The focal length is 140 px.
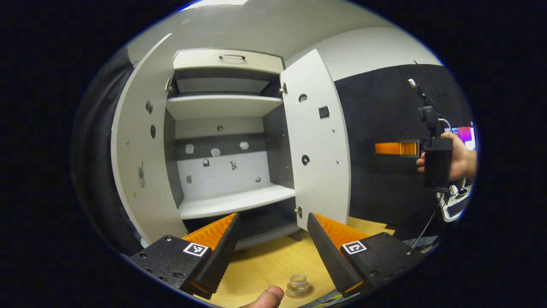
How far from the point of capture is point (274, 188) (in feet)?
2.014

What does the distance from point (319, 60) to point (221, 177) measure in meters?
0.682

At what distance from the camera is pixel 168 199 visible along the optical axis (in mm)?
267

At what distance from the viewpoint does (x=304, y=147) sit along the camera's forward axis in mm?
447

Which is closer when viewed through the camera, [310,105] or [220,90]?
[310,105]

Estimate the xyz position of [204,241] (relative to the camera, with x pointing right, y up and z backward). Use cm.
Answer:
(-5.5, -7.8, -8.0)

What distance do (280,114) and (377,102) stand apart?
111.7 cm

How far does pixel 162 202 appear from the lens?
0.219 m

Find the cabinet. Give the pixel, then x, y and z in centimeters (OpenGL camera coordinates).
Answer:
(222,141), at (-24.9, 8.5, -63.7)

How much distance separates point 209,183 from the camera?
594 millimetres

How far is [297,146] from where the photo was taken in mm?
479

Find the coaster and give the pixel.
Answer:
(290, 293)

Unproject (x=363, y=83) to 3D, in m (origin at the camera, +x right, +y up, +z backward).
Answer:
(0.923, 0.853, -0.978)

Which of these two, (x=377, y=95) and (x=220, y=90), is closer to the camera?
(x=220, y=90)

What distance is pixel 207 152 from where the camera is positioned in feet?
1.961

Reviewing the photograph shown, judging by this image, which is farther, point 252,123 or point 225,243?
point 252,123

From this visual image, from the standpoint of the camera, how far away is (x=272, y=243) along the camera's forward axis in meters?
0.571

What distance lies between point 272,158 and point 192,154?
39.8cm

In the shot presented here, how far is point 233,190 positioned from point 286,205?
0.274 meters
